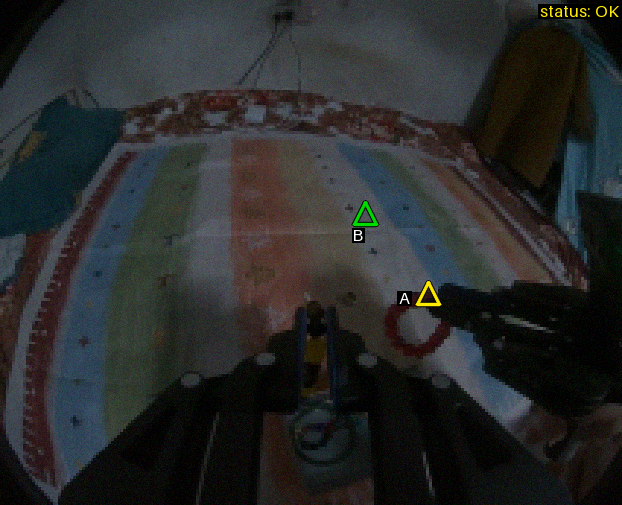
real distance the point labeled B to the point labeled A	33.1 cm
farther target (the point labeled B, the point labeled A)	The point labeled B
